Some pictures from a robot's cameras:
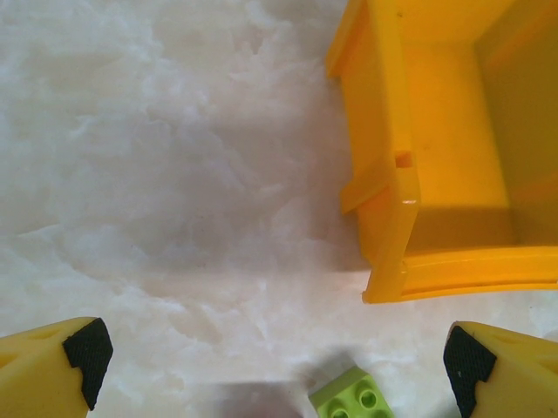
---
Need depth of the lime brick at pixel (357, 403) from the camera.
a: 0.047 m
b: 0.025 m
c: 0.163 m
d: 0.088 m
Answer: c
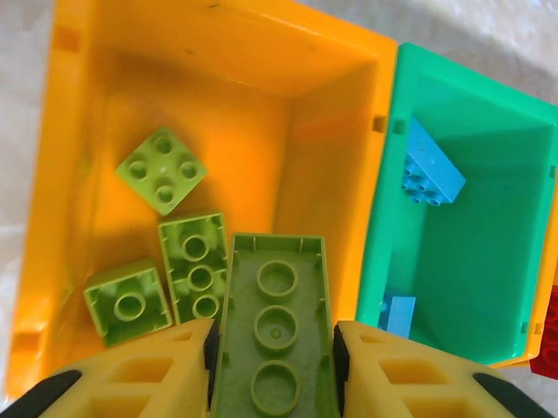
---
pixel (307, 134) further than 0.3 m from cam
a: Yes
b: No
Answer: b
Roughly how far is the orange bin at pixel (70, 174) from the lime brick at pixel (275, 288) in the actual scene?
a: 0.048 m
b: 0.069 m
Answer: b
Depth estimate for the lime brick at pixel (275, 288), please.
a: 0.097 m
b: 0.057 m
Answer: a
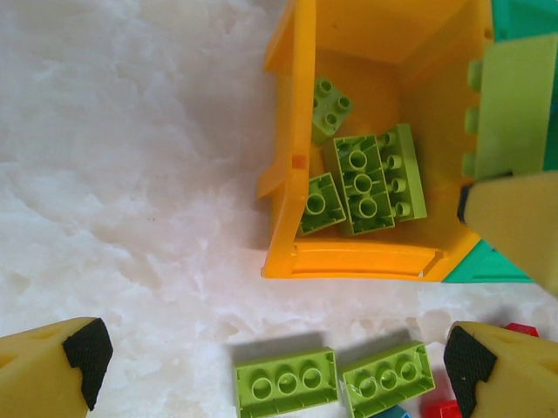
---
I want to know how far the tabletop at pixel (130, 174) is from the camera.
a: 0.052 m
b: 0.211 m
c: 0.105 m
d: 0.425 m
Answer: b
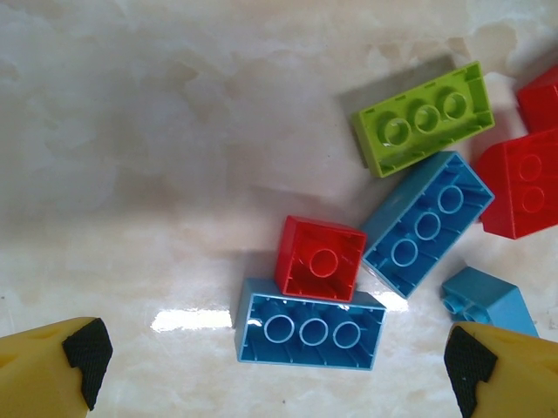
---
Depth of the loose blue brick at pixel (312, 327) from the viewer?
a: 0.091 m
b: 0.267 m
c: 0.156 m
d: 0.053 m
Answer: c
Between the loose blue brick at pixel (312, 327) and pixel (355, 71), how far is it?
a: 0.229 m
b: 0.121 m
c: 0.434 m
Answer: b
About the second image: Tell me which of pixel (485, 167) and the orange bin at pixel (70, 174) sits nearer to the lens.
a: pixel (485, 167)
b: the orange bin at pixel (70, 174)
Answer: b
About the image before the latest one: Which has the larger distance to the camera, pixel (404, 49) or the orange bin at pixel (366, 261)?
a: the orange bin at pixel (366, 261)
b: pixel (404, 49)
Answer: b
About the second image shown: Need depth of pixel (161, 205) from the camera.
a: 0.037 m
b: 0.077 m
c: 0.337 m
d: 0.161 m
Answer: d
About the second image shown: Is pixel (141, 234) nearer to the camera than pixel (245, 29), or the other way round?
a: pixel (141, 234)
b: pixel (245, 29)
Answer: b
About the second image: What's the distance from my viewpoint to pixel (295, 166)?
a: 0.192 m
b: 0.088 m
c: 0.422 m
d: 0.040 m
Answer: a
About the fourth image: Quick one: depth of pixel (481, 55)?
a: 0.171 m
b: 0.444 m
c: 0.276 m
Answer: a
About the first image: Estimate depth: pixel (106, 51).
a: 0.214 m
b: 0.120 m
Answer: a
